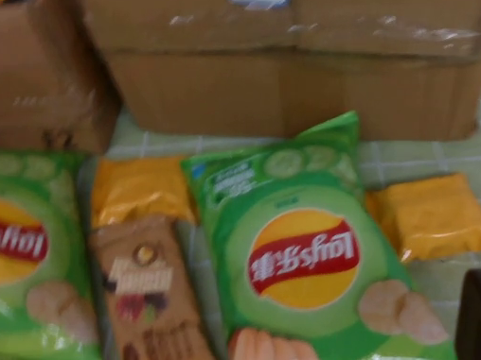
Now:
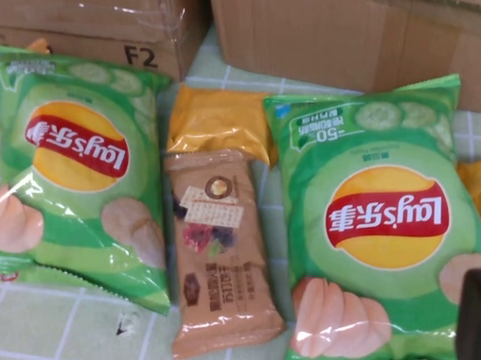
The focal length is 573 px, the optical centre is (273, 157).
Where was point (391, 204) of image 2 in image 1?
[306, 246]
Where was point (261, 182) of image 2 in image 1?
[190, 242]
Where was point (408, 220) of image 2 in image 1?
[323, 259]
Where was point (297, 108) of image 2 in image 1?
[211, 166]
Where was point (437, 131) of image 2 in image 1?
[340, 170]
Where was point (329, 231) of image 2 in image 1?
[253, 281]
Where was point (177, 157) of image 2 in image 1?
[100, 232]
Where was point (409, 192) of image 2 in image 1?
[321, 231]
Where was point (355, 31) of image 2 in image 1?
[255, 86]
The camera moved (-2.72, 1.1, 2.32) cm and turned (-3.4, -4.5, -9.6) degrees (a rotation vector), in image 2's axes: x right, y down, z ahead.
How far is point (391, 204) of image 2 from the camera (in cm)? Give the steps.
Match in image 1: (306, 246)
Lens distortion: small
Corrected for the turn = (306, 246) rotated by (3.4, 4.5, 9.6) degrees = (338, 220)
Disparity in x = 338 - 391 = -53 px
Pixels from centre = 338 - 273 = 65 px
Depth = (focal length * move right - pixels from centre * move ahead) / disparity = (573 * (-2.72) - 65 * 2.32) / (-53) = (-1558.56 - 150.8) / (-53) = -1709.36 / (-53) = 32.3 cm
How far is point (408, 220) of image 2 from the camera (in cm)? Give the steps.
Match in image 1: (323, 259)
Lens distortion: small
Corrected for the turn = (323, 259) rotated by (3.4, 4.5, 9.6) degrees = (353, 236)
Disparity in x = 353 - 408 = -55 px
Pixels from centre = 353 - 273 = 80 px
Depth = (focal length * move right - pixels from centre * move ahead) / disparity = (573 * (-2.72) - 80 * 2.32) / (-55) = (-1558.56 - 185.6) / (-55) = -1744.16 / (-55) = 31.7 cm
